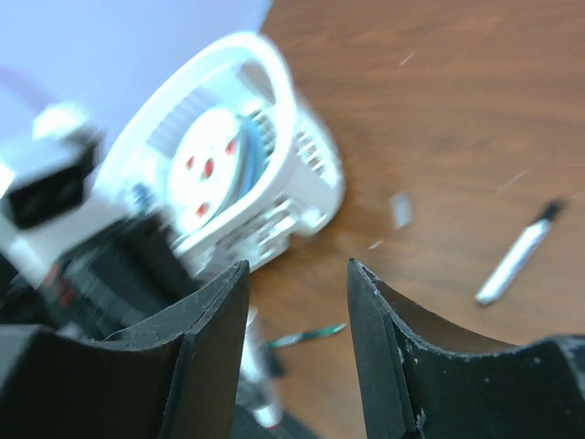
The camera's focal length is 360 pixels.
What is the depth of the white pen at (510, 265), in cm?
34.9
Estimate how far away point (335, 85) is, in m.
0.58
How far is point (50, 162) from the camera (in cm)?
17.9
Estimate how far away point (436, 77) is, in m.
0.47
